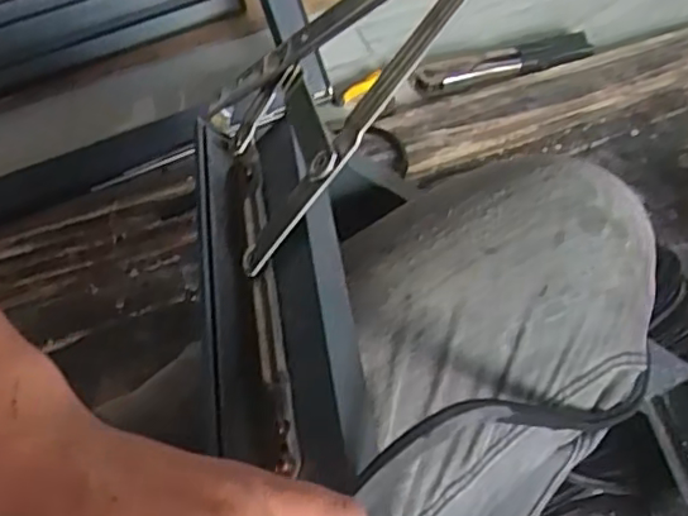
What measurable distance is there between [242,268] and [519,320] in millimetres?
128

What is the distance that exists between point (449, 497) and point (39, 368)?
0.190m

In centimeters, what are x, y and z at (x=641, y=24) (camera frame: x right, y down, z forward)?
(40.9, -32.1, 100.8)

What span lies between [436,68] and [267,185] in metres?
0.652

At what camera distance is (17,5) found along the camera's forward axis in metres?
1.048

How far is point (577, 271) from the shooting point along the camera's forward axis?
33.2 centimetres

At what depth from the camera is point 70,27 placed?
1.023 m

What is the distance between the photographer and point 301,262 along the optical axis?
31.0cm

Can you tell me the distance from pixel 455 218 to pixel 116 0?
84.9cm

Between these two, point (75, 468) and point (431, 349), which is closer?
point (75, 468)

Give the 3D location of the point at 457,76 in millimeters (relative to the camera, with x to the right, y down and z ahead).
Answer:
(146, -234, 944)

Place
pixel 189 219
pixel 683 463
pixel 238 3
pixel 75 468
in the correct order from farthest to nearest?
pixel 238 3
pixel 189 219
pixel 683 463
pixel 75 468

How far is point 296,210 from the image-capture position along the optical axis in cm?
31.2

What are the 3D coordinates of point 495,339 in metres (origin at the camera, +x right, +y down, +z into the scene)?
(0.066, 0.036, 0.322)

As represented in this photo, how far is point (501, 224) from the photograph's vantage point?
338mm

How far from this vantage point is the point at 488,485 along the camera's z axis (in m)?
0.337

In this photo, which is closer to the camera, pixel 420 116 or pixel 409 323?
pixel 409 323

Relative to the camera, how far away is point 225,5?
103.7 cm

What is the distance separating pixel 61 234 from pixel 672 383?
65.8 centimetres

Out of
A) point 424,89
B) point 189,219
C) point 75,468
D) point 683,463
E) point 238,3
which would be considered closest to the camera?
point 75,468

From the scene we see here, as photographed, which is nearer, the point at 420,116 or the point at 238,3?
the point at 420,116

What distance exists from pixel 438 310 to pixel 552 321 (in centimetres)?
5.3

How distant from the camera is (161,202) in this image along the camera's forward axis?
85.3 centimetres
